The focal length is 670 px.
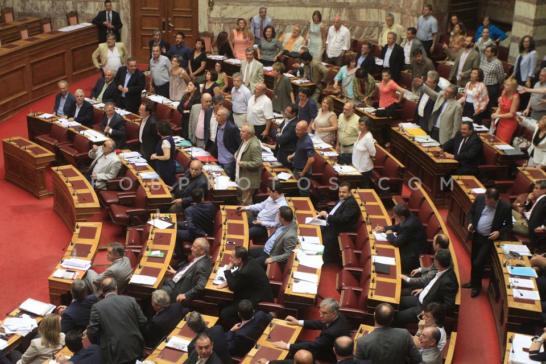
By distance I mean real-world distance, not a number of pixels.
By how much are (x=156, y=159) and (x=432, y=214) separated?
14.1 ft

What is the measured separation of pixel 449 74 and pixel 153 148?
20.5 feet

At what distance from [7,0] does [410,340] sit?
1463 centimetres

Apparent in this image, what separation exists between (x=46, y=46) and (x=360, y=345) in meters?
11.7

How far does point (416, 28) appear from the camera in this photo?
48.6 ft

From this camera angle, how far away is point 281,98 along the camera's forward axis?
12.6 metres

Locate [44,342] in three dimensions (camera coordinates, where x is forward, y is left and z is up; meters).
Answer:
(6.64, 2.27, -1.59)

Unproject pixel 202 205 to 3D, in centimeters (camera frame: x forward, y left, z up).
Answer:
(913, 96, -31)

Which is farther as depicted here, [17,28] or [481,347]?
[17,28]

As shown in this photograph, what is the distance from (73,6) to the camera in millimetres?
17078

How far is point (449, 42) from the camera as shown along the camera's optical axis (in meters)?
15.3

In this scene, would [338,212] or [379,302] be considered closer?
[379,302]

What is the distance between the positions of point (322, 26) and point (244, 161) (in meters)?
5.87

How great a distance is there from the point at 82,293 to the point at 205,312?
1.38 m

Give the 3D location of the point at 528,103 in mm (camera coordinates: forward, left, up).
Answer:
(11531, -4408, 1348)

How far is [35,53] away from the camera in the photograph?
48.5 feet

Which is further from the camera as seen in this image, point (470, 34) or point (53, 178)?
point (470, 34)

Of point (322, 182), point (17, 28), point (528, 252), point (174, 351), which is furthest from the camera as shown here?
point (17, 28)

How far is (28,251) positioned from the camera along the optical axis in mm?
9633

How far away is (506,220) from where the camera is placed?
818 centimetres

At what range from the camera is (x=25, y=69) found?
47.9ft

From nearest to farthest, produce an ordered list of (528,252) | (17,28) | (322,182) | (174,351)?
(174,351) → (528,252) → (322,182) → (17,28)

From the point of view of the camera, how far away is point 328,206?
9969mm
